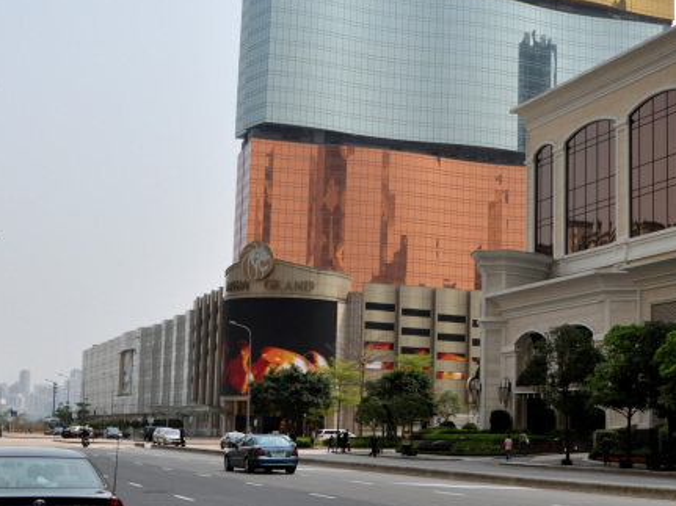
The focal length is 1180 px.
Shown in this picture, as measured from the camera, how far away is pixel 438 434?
70.3m

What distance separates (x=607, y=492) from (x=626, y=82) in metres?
41.2

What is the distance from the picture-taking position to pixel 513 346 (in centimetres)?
6739

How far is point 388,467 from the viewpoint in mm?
48261

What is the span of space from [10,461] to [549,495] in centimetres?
2089

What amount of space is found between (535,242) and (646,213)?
13052mm

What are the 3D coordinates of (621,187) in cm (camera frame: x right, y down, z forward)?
(1669, -389, 6772)

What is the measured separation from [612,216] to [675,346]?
99.5 ft

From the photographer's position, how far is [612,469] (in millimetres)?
44961

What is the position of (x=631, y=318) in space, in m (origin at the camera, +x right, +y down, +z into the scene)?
(14.02, 3.17, 55.01)

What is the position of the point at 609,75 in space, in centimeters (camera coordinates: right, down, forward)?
(1639, -1076, 6963)

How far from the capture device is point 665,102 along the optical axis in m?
64.9

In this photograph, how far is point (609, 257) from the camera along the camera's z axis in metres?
67.7

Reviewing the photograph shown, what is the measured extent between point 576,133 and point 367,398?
2219 cm

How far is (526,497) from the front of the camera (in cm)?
3014

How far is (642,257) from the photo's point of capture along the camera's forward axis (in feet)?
210

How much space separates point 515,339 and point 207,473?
28.7 meters

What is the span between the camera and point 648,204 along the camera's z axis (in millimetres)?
65298
